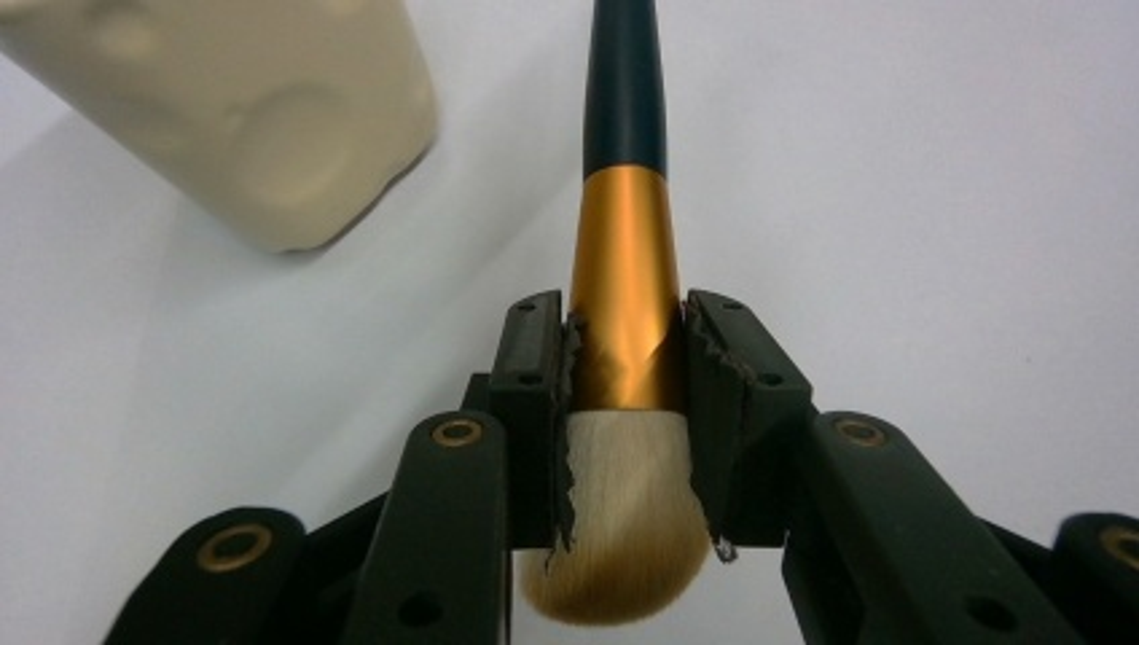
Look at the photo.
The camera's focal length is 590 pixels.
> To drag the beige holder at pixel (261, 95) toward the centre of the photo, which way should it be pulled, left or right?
right
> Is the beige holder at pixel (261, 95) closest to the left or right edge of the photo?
left
